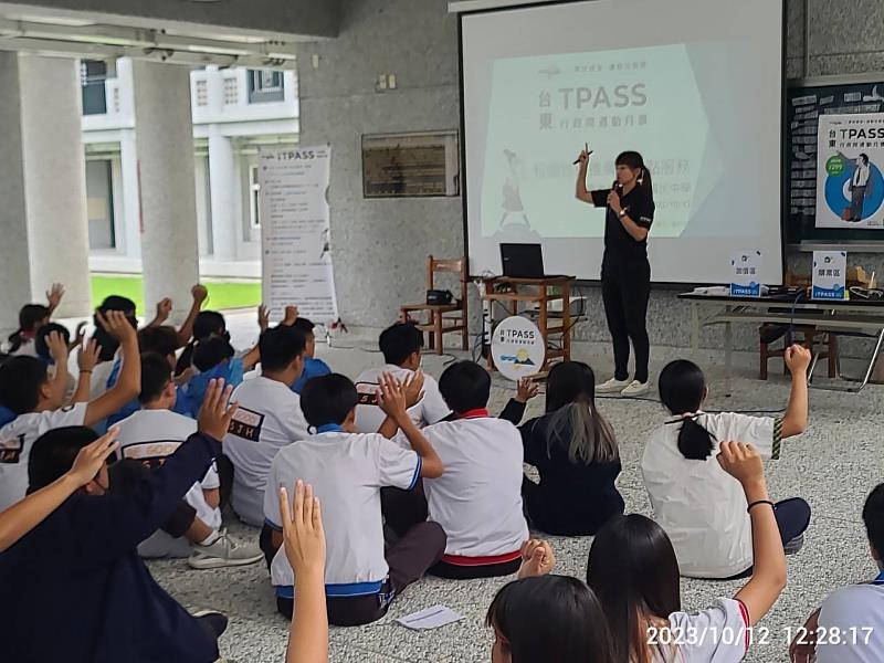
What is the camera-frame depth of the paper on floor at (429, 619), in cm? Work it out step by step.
Edge pixels: (396, 620), (463, 617)
Physical size parallel to the image plane ≈ 19.5 cm
Size in the image = √((463 − 396)² + (620 − 617)²) = 67 px
Focal length ≈ 1110 px
Distance from the camera = focal length × physical size ÷ size in the image = 1110 × 19.5 ÷ 67 = 323.1 cm
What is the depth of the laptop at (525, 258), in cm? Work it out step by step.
Edge pixels: (500, 260), (543, 260)
Physical size parallel to the image plane ≈ 27.4 cm
Size in the image = 543 − 500 = 43 px
Distance from the camera = focal length × physical size ÷ size in the image = 1110 × 27.4 ÷ 43 = 707.3 cm
